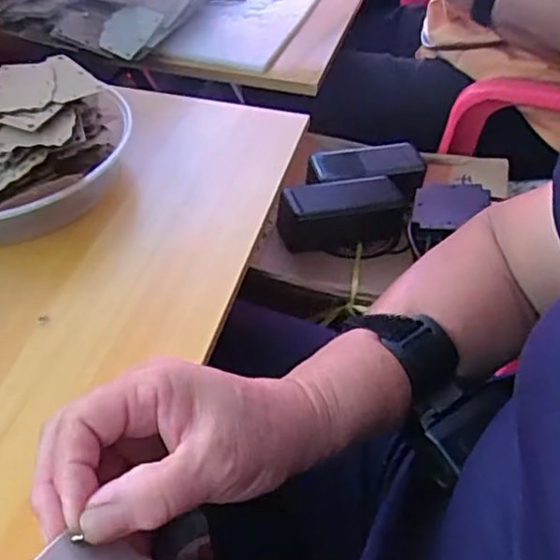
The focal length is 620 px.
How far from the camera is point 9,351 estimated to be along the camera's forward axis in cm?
38.9

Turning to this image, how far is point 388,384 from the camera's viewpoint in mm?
326

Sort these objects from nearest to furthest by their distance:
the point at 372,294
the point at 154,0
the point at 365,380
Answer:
the point at 365,380 → the point at 372,294 → the point at 154,0

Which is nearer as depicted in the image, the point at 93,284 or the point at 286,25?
the point at 93,284

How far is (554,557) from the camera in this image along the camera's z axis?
0.22m

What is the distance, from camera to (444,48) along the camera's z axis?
0.82 metres

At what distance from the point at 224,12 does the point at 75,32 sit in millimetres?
219

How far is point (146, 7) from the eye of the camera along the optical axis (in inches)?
29.69

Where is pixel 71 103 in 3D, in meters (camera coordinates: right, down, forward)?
(-0.167, -0.141, 0.479)

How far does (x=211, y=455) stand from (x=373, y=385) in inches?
4.08

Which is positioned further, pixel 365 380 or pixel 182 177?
pixel 182 177

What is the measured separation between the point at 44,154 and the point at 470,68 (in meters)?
0.58

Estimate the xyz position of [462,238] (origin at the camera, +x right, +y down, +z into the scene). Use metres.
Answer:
(0.116, -0.027, 0.402)

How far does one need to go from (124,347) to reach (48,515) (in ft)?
0.56

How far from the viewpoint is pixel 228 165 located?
1.808 ft

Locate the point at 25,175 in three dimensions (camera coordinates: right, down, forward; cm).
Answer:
(-19.1, -7.9, 45.0)

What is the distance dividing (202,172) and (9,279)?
0.19 m

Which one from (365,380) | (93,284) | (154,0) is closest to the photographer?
(365,380)

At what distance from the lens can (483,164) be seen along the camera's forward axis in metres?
0.78

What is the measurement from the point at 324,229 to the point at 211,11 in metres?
0.39

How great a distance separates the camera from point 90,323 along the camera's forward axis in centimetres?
41.1

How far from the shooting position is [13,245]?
0.46 m

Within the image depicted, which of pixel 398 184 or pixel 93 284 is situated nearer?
pixel 93 284
